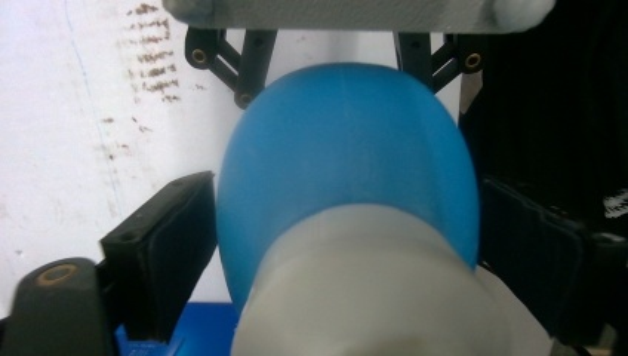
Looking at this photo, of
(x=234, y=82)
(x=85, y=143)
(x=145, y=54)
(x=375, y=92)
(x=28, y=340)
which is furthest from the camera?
(x=85, y=143)

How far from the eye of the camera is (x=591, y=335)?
0.223 feet

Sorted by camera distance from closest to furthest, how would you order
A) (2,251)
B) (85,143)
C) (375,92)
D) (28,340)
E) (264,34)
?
(28,340), (375,92), (264,34), (85,143), (2,251)

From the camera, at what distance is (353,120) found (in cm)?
7.3

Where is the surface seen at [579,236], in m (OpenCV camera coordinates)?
(0.054, 0.012, 0.065)

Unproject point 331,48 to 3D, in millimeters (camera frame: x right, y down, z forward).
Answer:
(13, -99, 244)

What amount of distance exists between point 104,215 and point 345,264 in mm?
317

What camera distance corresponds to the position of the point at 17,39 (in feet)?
0.824

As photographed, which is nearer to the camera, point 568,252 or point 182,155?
point 568,252

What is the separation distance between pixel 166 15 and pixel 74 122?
12.2 cm

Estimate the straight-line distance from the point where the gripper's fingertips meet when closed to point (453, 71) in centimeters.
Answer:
6.5

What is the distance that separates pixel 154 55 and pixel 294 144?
232 millimetres

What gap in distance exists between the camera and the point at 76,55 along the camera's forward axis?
25.3 cm

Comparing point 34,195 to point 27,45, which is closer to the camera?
point 27,45

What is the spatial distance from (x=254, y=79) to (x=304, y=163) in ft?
0.212

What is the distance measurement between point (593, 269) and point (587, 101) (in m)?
0.346

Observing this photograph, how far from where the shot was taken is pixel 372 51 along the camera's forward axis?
0.798ft

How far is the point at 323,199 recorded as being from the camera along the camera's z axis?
0.069 meters

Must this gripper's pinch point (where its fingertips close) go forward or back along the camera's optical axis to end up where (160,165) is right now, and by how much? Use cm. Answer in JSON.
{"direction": "forward", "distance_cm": 16.5}

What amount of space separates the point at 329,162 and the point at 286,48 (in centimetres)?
20.1

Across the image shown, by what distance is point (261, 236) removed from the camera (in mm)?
72

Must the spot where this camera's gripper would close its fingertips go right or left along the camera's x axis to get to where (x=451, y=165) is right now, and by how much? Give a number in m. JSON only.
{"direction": "right", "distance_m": 0.022}

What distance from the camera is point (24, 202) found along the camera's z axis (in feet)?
0.969

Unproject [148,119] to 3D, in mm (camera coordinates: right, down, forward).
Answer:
(-138, -49, 266)

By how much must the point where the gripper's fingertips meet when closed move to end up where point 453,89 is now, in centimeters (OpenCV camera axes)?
(9.9, -7.6, 13.5)

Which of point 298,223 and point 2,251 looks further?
point 2,251

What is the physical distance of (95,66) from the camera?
0.255 metres
